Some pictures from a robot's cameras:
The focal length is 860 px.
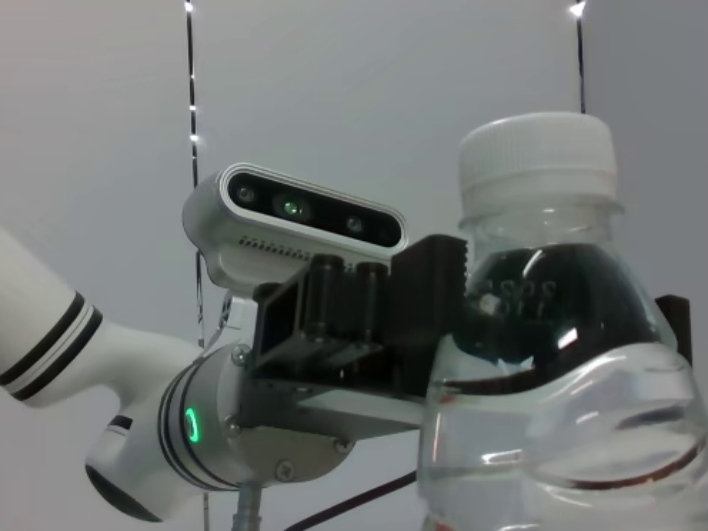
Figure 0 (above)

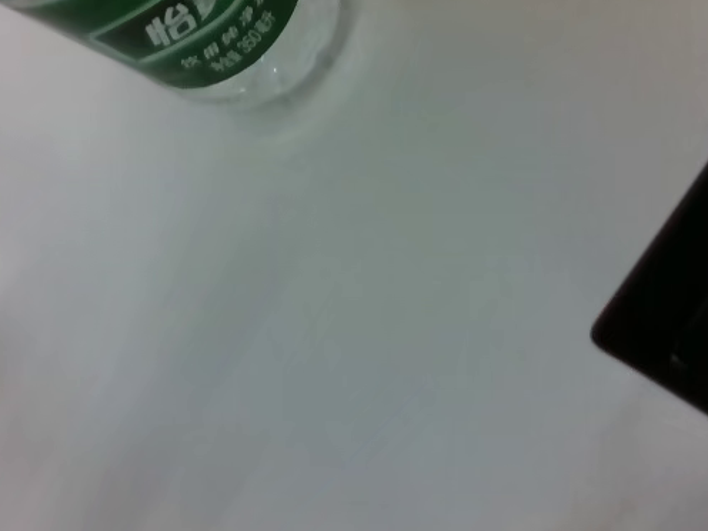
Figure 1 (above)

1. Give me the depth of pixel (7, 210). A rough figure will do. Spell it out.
Twenty-eight centimetres.
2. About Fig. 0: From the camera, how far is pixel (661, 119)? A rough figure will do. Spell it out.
Eighty-one centimetres.
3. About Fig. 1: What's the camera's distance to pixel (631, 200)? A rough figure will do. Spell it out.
Twenty centimetres.
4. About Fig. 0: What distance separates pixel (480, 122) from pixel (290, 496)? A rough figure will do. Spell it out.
Forty-two centimetres.
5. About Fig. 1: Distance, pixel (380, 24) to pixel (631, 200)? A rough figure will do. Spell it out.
Eight centimetres.
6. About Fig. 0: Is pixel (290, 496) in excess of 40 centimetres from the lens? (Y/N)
Y.
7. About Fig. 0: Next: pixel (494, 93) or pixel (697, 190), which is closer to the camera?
Pixel (697, 190).
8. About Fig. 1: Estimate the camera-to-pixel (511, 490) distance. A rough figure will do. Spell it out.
Twenty centimetres.
